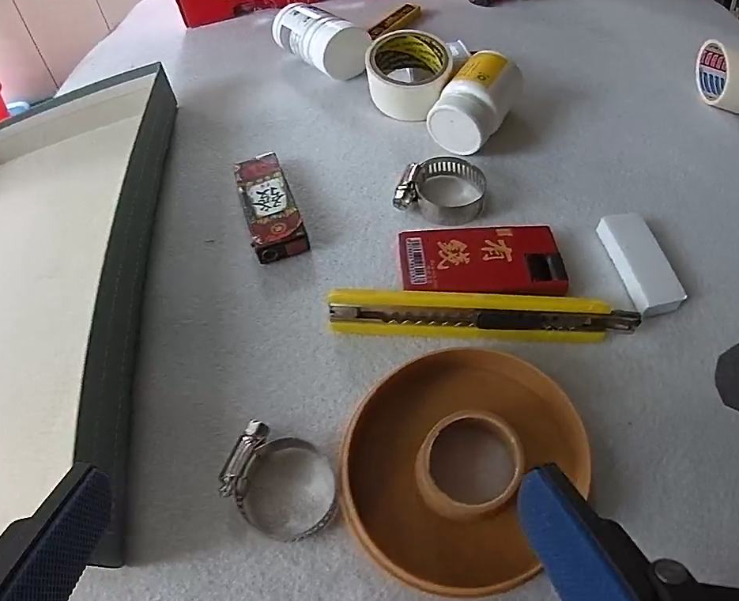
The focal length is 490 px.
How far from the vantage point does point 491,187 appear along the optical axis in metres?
0.231

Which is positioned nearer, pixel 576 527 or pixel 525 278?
pixel 576 527

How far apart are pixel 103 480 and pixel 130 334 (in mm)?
100

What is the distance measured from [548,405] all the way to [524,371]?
0.050 feet

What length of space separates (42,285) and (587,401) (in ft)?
0.846

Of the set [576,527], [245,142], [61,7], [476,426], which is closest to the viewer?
[576,527]

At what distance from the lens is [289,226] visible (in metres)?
0.209

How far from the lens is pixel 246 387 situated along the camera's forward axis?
0.583ft

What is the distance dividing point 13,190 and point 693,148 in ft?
1.471

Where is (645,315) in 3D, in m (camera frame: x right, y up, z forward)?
(0.118, -0.004, 0.184)

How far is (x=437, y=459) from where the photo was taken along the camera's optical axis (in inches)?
6.06

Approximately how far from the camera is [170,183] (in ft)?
0.814

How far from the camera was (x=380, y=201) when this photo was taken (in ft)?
0.751

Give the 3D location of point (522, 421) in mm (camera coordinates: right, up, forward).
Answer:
(54, -41, 159)

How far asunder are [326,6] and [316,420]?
1.218 ft

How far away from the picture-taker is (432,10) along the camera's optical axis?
35.9 cm

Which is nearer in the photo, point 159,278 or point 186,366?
point 186,366

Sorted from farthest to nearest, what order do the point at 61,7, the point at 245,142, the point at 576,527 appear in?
the point at 61,7, the point at 245,142, the point at 576,527

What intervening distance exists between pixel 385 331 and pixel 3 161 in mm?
322

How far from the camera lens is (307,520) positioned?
14.9 centimetres

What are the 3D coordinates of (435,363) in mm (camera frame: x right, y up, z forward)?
(23, -21, 165)

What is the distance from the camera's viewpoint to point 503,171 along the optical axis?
0.238m
